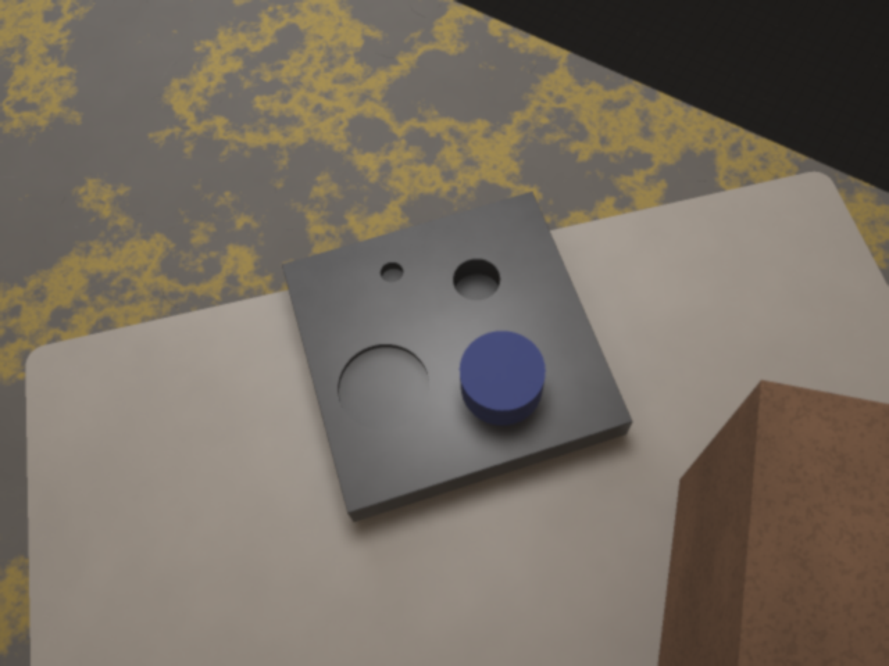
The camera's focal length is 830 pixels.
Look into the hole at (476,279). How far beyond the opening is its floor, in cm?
1.8
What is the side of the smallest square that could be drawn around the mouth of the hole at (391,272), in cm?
1.4
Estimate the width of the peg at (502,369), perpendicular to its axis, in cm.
4.4
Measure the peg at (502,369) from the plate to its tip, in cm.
2.4
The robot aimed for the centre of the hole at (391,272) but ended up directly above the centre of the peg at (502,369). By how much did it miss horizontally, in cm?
9.4
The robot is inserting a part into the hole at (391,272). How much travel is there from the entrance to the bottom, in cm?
0.8
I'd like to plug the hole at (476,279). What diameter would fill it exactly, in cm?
2.7
